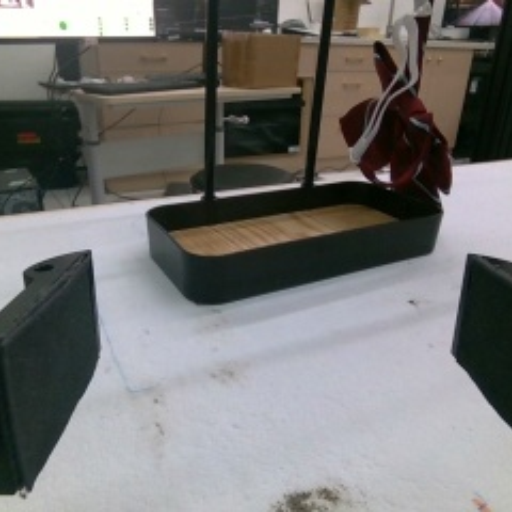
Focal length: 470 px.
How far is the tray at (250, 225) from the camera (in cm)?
32.3
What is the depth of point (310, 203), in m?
0.385
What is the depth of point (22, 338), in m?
0.067
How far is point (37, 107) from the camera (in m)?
2.440
